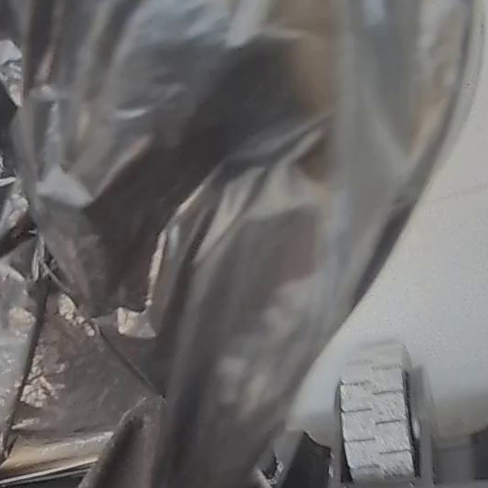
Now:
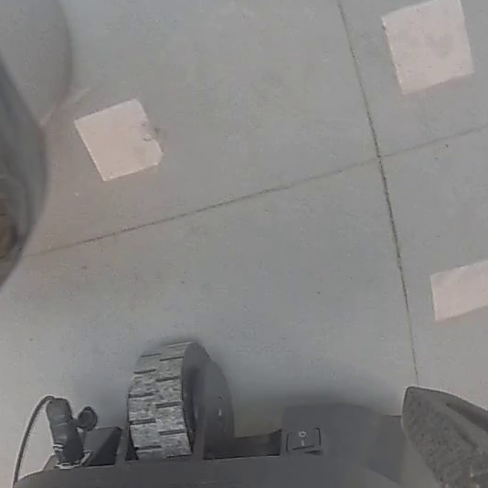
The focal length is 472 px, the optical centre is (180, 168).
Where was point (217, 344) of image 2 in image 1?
[421, 342]
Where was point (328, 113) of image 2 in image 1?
out of view
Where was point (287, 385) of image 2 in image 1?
[487, 381]
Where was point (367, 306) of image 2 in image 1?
out of view
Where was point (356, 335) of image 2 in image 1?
out of view
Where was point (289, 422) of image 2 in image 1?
out of view
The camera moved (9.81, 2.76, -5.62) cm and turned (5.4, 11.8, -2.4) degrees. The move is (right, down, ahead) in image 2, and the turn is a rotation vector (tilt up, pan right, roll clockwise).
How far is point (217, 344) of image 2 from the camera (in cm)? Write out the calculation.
Match in image 1: (421, 342)
Lens distortion: too large to triangulate
Estimated depth ~ 48.4 cm
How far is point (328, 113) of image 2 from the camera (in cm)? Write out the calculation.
Match in image 1: out of view, so can't triangulate
Estimated depth ~ 36.6 cm
